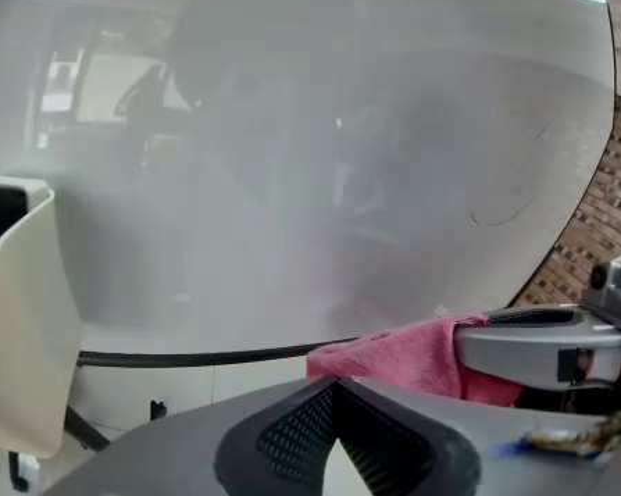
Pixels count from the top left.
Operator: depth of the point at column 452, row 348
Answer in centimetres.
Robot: 9.4 centimetres.
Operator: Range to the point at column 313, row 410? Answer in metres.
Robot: 0.079 metres.
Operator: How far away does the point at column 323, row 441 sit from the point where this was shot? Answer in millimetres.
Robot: 83 millimetres.
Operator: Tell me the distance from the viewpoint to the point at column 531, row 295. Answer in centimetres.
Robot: 85.0 centimetres.
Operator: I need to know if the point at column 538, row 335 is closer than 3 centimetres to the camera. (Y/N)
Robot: N.
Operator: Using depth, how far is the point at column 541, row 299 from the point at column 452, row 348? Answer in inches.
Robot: 58.6 inches.
